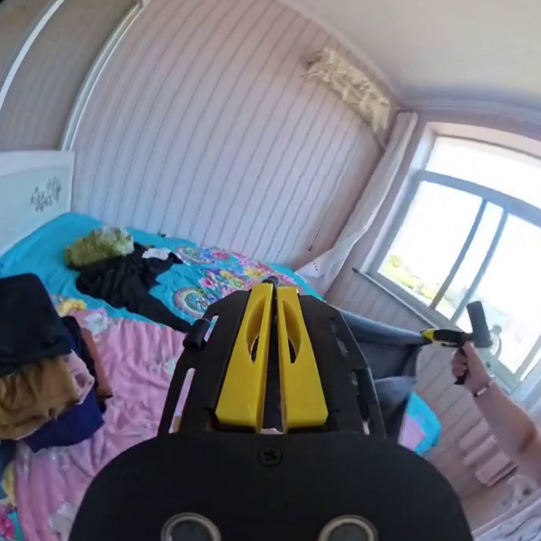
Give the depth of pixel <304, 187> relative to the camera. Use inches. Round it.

approximately 110 in

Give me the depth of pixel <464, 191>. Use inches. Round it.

approximately 81 in

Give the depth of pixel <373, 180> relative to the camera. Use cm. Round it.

approximately 284 cm

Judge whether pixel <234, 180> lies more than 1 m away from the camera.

yes

